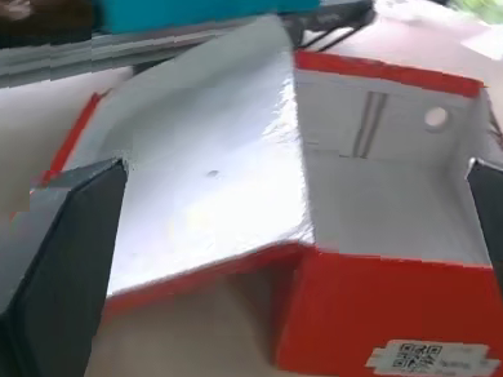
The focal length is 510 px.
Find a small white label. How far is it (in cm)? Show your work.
Pixel: (433, 360)
Edge pixels: (369, 357), (498, 364)
Size in the image = √((498 - 369)² + (364 - 357)²) = 129 px
Actual size ≈ 6.3 cm
Depth = focal length × actual size / size in the image = 510 × 6.3 / 129 = 24.9 cm
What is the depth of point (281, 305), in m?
0.248
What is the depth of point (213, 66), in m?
0.374
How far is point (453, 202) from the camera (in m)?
0.369
